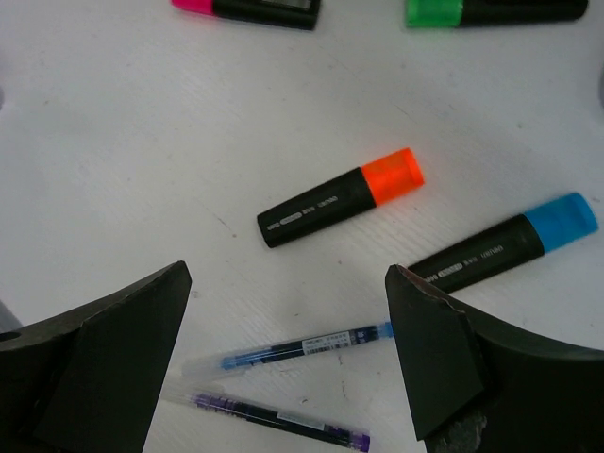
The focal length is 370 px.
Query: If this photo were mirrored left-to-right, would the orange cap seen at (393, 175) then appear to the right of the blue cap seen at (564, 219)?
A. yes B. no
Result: A
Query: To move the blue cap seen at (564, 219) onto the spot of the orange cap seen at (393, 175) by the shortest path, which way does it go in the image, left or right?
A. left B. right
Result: A
